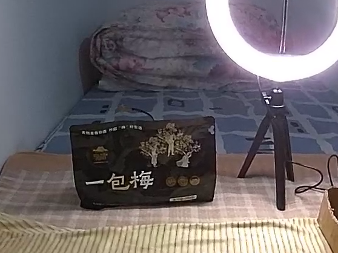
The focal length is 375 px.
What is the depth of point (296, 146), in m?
0.911
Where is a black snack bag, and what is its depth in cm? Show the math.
Pixel: (145, 171)
Opposite edges: (72, 167), (216, 158)
Span in pixels = sqrt((216 - 72)^2 + (167 - 158)^2) = 144 px
True span: about 23.9 cm
Depth = focal length * true span / span in pixels = 375 * 23.9 / 144 = 62.2 cm
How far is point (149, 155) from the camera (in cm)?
60.8
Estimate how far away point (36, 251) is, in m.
0.513
